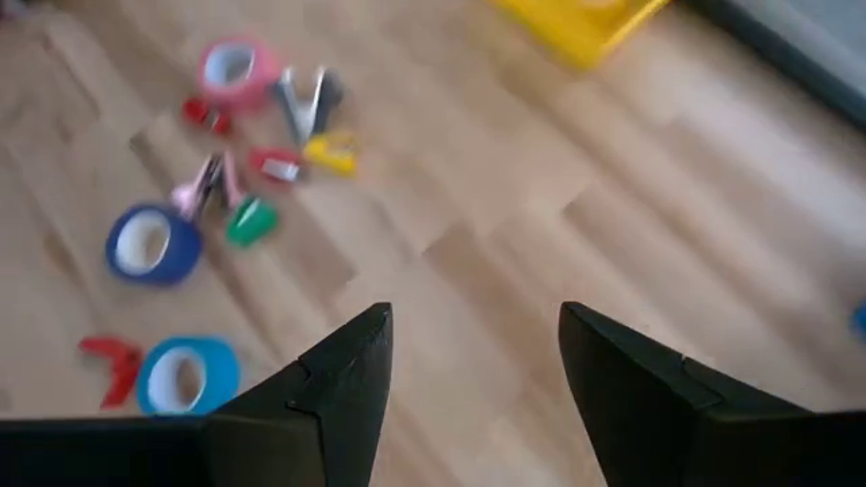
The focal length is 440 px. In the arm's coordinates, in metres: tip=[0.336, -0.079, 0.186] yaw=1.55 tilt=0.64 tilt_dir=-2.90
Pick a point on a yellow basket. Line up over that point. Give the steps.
Yellow basket: at (582, 26)
Where the gripper would land: (512, 344)
Offset right in the picture ≈ 0.055 m
Offset up in the picture ≈ 0.198 m
Picture right, in the arm's axes = (cos(yaw), sin(yaw)) = (cos(1.55), sin(1.55)) = (0.021, 1.000)
Picture up, in the arm's axes = (-sin(yaw), cos(yaw)) = (-1.000, 0.021)
Move = offset right * picture right + offset up * picture up = 0.055 * (0.021, 1.000) + 0.198 * (-1.000, 0.021) = (-0.197, 0.059) m
New position = tip + move = (0.336, -0.079) + (-0.197, 0.059) = (0.139, -0.020) m
Length of the move = sqrt((-0.197)^2 + 0.059^2) = 0.206 m
Lined up already (within 0.02 m)? 0.206 >= 0.02, so no
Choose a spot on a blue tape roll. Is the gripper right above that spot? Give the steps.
Blue tape roll: at (203, 351)
Where the gripper would land: (512, 344)
Offset right in the picture ≈ -0.210 m
Offset up in the picture ≈ -0.006 m
Picture right, in the arm's axes = (cos(yaw), sin(yaw)) = (cos(1.55), sin(1.55)) = (0.021, 1.000)
Picture up, in the arm's axes = (-sin(yaw), cos(yaw)) = (-1.000, 0.021)
Move = offset right * picture right + offset up * picture up = -0.210 * (0.021, 1.000) + (-0.006) * (-1.000, 0.021) = (0.002, -0.210) m
New position = tip + move = (0.336, -0.079) + (0.002, -0.210) = (0.338, -0.289) m
Length of the move = sqrt(0.002^2 + (-0.210)^2) = 0.210 m
Lined up (within 0.02 m)? 0.210 >= 0.02, so no
